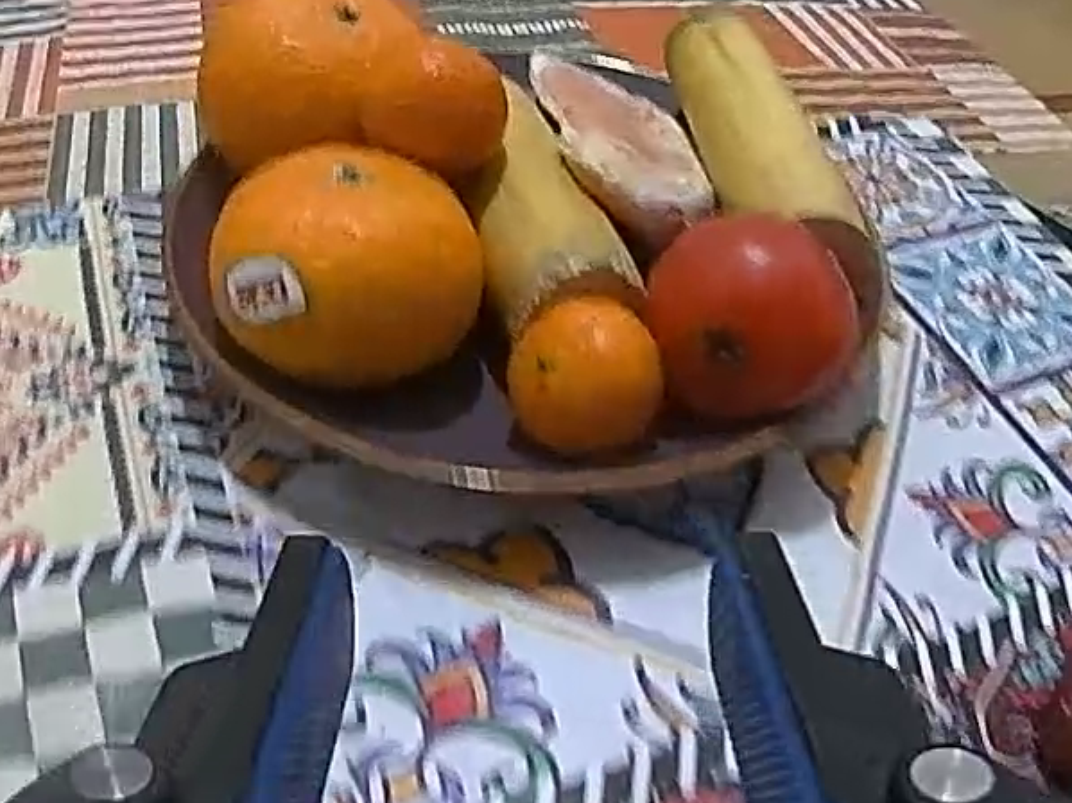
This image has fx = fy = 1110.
[request] If a marble started at the red tomato at pixel (748, 300) and rolled straight toward the right edge of the photo, would it cross the photo's centre line?
[reply] no
[request] Does the red tomato at pixel (748, 300) appear somewhere other than left of the photo's centre?
[reply] yes
